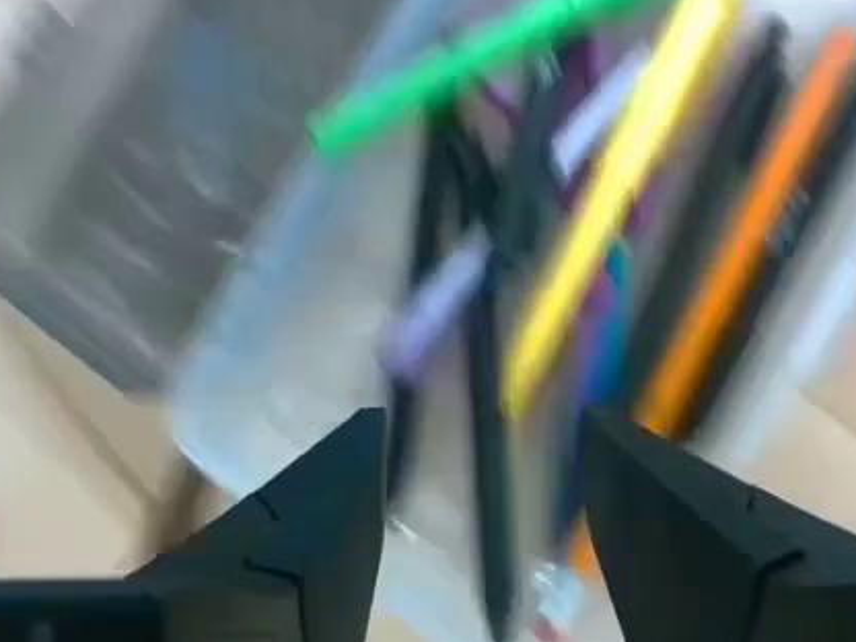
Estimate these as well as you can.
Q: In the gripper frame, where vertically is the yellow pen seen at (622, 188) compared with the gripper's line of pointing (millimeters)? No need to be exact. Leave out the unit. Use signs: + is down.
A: -29
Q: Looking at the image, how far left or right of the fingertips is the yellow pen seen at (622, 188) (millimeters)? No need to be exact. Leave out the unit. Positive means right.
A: 38
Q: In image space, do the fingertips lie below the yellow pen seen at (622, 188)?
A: yes
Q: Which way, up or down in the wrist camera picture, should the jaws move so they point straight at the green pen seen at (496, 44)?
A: up
